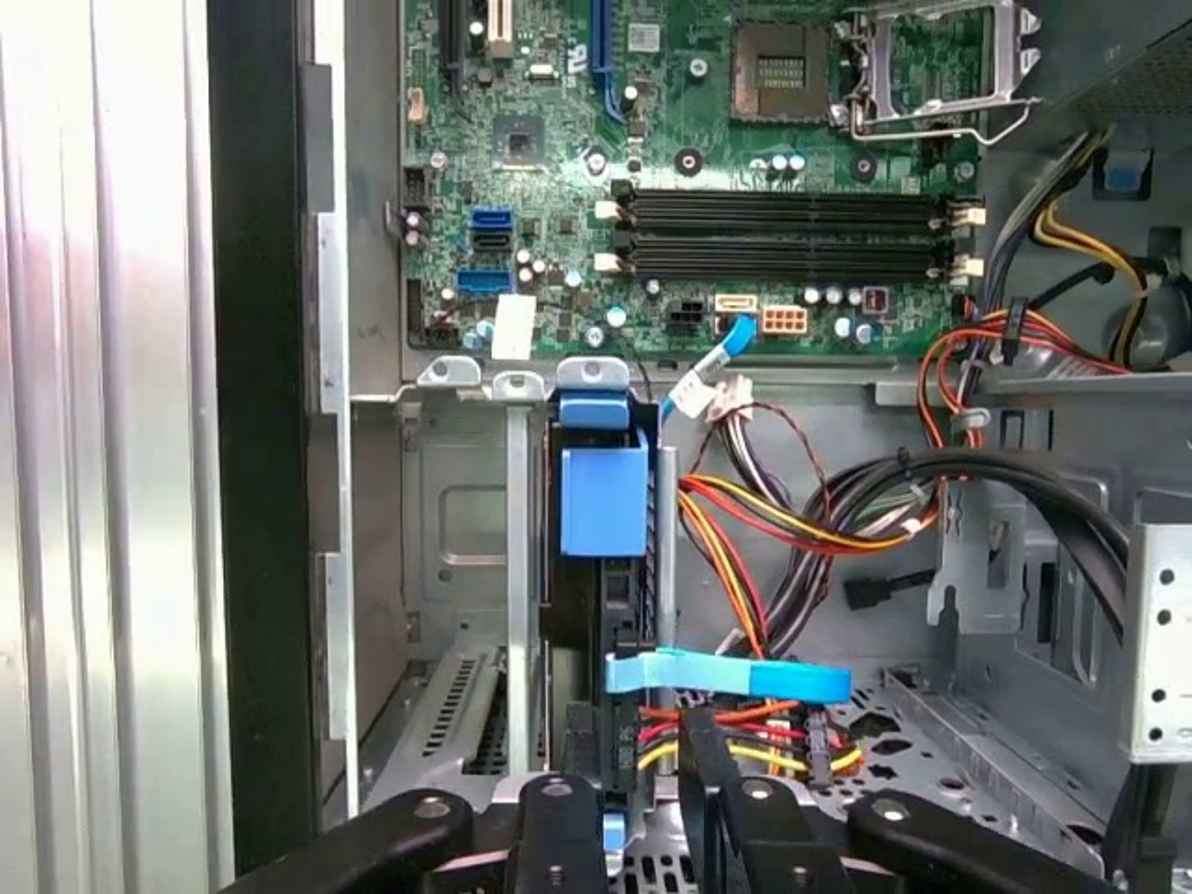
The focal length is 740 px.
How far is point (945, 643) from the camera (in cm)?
34.4
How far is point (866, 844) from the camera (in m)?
0.101
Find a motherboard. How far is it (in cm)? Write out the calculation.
Location: (643, 166)
Edges: (403, 178), (976, 178)
Apparent size = 976 - 403 = 573 px
Real size ~ 24.2 cm
Distance = focal length * real size / apparent size = 740 * 24.2 / 573 = 31.3 cm
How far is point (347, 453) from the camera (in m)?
0.168
